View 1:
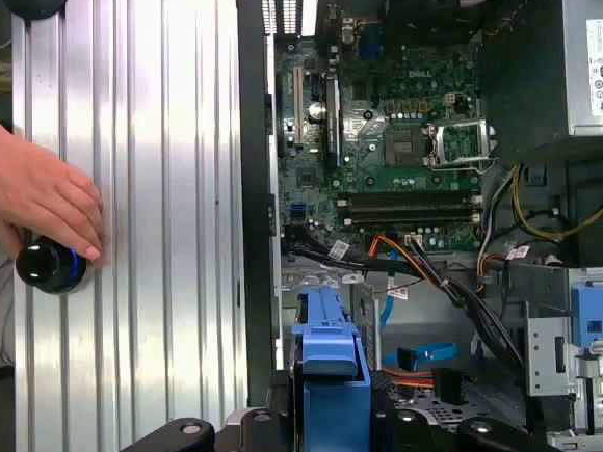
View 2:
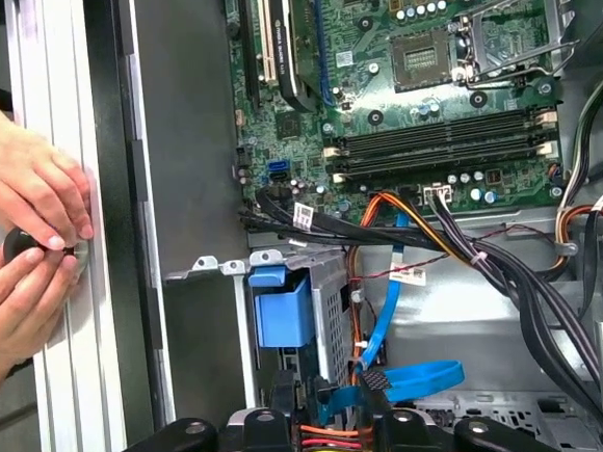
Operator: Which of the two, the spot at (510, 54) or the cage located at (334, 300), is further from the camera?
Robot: the spot at (510, 54)
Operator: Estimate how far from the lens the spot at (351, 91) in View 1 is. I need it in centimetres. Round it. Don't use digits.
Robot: forty-seven centimetres
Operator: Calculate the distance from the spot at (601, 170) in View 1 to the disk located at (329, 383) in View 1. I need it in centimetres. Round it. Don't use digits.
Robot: forty-three centimetres
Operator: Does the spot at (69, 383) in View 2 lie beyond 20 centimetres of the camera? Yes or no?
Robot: yes
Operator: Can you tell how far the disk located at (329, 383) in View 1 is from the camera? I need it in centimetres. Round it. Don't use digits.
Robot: thirteen centimetres
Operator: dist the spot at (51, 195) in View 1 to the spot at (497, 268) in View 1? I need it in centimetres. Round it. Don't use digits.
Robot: forty-seven centimetres
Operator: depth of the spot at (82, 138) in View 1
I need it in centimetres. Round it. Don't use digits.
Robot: forty-eight centimetres
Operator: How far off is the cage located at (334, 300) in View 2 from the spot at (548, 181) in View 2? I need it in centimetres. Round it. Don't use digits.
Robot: eighteen centimetres
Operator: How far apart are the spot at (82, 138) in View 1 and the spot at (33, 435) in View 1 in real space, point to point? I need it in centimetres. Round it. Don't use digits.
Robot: thirty-five centimetres
